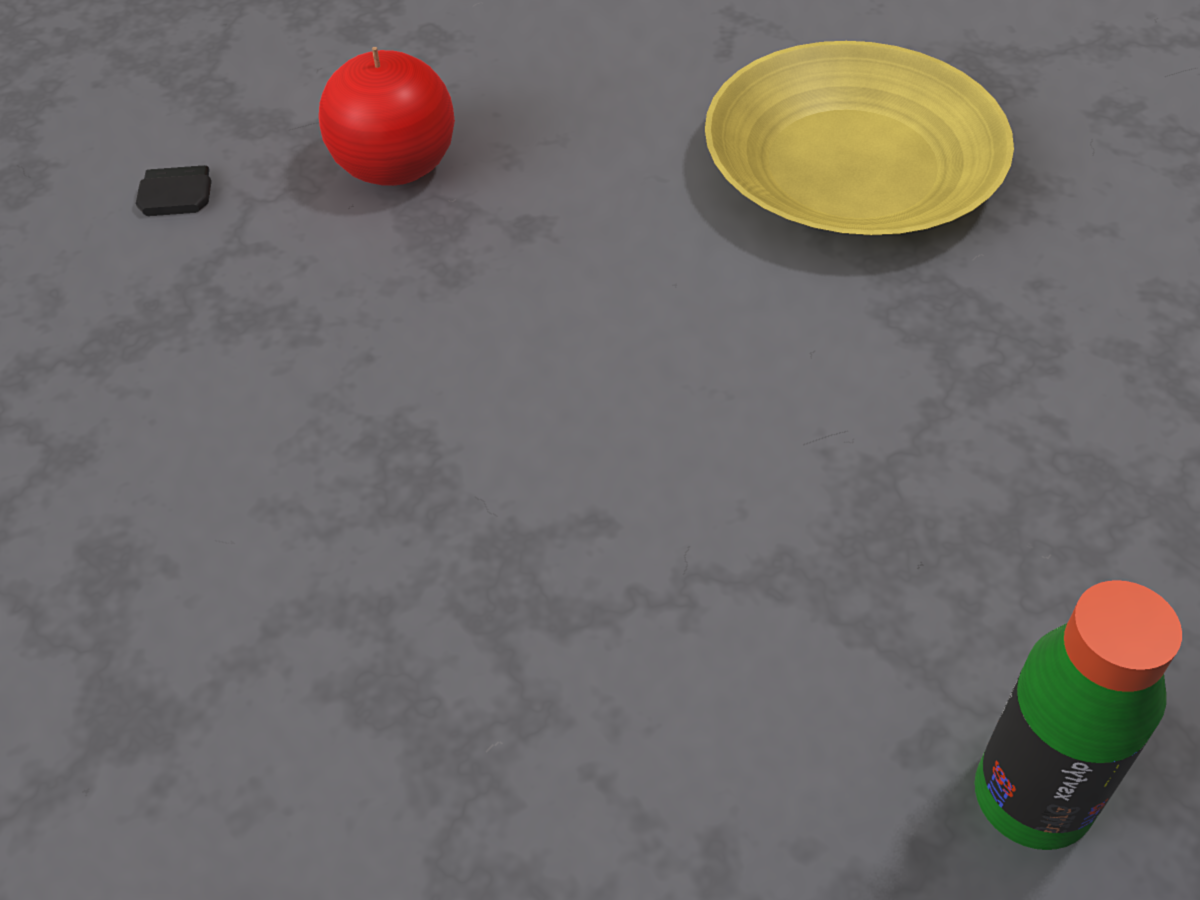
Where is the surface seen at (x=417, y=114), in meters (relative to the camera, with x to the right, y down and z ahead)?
(-0.089, -0.163, 0.650)

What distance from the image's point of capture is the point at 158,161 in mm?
709

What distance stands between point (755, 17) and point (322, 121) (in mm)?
272

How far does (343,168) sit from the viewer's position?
0.68 metres

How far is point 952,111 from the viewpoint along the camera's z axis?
69.9cm

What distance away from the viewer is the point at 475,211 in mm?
679

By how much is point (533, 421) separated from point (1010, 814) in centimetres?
25.7

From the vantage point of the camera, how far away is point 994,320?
624 millimetres

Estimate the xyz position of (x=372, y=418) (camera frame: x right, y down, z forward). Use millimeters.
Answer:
(-101, -14, 594)

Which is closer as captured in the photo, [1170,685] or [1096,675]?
[1096,675]

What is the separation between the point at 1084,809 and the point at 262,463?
13.97 inches

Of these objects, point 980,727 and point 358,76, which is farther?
point 358,76

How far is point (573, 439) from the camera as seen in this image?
58.4cm

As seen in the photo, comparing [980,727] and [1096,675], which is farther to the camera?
[980,727]

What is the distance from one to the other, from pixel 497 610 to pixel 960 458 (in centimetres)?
20.9

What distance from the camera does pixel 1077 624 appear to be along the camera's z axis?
0.39 metres

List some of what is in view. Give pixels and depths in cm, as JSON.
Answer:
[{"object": "plate", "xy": [859, 137], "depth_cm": 70.3}, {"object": "bottle", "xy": [1078, 716], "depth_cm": 40.0}]

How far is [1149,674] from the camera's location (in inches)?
15.02
